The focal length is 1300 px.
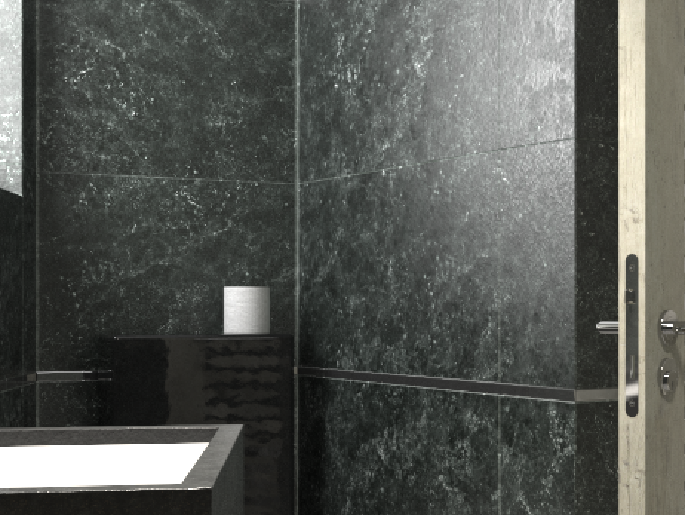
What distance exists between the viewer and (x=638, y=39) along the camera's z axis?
2107mm

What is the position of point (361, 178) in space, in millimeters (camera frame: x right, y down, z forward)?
(56, -217, 3632)

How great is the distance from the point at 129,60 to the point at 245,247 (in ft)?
2.02

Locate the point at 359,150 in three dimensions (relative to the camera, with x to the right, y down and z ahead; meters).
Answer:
(0.05, -0.30, 3.64)

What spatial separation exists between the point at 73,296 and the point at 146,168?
413mm

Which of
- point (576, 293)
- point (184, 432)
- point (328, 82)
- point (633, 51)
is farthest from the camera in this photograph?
point (328, 82)

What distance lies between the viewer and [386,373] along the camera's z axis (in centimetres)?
349

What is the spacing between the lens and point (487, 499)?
3.06 m

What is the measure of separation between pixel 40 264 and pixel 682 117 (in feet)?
6.86

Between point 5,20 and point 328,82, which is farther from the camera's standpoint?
point 328,82

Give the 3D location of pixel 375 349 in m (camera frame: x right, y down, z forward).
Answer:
(0.09, 0.25, 3.54)

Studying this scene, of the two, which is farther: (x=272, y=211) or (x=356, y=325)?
(x=272, y=211)

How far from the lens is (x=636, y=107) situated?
2105 millimetres

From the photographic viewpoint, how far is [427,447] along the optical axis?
3.30 metres

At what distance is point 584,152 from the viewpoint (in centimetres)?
280

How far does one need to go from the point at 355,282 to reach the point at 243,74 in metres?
0.74

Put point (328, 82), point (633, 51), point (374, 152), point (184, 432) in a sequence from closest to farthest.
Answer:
point (633, 51) → point (184, 432) → point (374, 152) → point (328, 82)

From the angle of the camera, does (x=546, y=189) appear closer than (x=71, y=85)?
Yes

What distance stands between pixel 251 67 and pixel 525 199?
1.28 m

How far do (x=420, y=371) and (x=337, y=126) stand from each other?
0.81 meters

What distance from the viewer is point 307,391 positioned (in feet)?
12.8

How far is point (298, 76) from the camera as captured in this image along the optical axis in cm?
398

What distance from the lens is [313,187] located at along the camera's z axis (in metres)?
3.88
